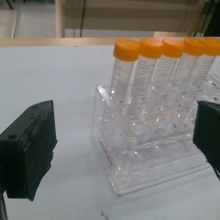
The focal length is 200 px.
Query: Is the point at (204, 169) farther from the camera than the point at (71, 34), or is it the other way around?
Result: the point at (71, 34)
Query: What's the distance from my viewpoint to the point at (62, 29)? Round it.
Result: 1.53 m
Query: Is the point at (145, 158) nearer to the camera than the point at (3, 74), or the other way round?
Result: the point at (145, 158)
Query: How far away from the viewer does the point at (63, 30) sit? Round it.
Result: 1.54 m
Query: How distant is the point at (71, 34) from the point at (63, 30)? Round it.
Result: 0.06 m
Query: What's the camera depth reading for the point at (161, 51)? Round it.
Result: 0.17 m
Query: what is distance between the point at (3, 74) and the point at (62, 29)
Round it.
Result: 1.36 m
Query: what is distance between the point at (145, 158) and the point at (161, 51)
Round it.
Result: 0.10 m
